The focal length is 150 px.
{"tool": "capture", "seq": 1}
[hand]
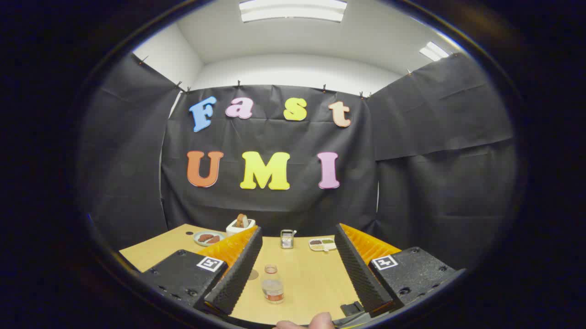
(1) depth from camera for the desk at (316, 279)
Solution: ~45.1 cm
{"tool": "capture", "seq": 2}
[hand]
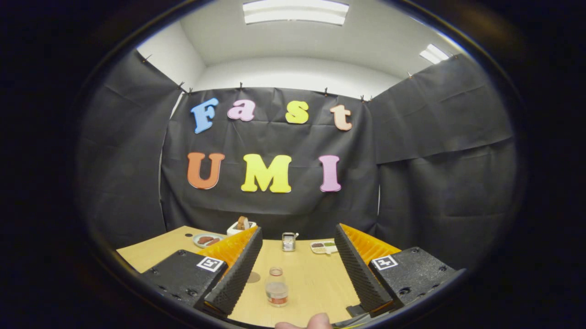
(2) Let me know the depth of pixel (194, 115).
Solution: ~111.7 cm
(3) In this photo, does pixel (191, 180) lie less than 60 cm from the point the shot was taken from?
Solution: no
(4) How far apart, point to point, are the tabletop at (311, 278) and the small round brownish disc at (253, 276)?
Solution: ~24.1 cm
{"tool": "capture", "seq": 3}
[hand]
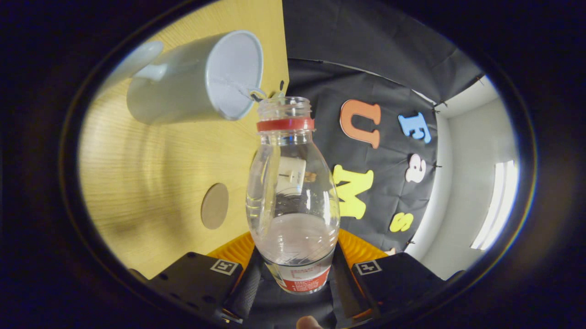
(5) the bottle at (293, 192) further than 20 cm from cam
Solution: no
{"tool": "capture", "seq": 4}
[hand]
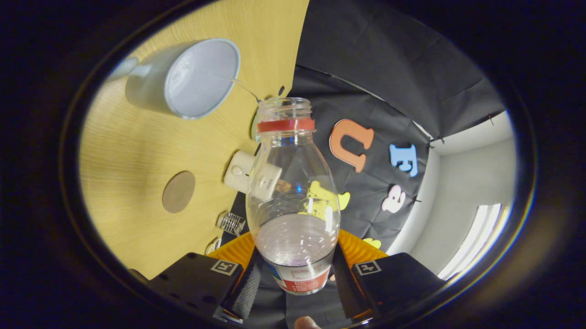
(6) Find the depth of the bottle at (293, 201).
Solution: ~8.4 cm
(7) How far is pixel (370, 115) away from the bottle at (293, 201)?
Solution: ~111.0 cm
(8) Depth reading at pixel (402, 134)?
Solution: ~101.5 cm
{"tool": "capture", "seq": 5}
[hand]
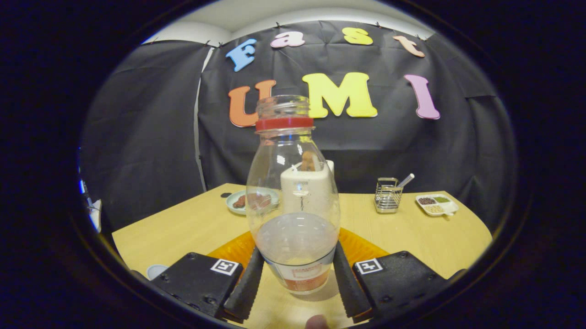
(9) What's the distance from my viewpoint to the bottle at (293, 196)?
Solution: ~8.2 cm
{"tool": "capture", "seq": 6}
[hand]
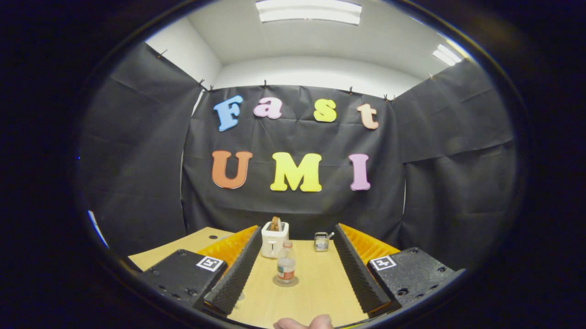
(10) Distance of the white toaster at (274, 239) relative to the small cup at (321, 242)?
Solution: ~29.2 cm
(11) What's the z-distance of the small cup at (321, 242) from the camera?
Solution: ~73.8 cm
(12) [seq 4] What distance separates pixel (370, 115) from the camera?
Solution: ~93.0 cm
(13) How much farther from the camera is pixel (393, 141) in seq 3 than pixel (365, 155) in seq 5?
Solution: 29.4 cm
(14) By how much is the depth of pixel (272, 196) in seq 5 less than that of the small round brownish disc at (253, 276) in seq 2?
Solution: 36.2 cm
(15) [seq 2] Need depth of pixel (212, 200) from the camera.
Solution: ~95.9 cm
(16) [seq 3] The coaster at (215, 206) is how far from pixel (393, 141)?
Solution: ~112.1 cm
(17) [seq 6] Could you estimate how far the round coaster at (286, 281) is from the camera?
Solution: ~41.0 cm
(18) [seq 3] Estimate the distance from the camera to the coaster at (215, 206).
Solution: ~32.4 cm
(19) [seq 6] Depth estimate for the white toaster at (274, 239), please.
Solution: ~60.2 cm
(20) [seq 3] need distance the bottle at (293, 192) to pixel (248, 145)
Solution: ~44.3 cm
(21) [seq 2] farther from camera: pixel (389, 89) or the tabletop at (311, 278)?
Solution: pixel (389, 89)
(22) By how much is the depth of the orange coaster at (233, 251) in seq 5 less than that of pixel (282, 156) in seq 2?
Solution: 100.5 cm
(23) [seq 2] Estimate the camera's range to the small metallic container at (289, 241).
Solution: ~76.7 cm
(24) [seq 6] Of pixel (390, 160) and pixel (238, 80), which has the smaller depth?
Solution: pixel (390, 160)
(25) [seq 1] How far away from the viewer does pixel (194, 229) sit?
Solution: ~84.8 cm
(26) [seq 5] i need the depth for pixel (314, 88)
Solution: ~64.2 cm
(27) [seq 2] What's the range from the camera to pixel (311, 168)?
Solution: ~108.9 cm
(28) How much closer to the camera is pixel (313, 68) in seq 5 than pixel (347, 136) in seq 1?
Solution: 54.4 cm
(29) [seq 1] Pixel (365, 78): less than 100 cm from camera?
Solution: no
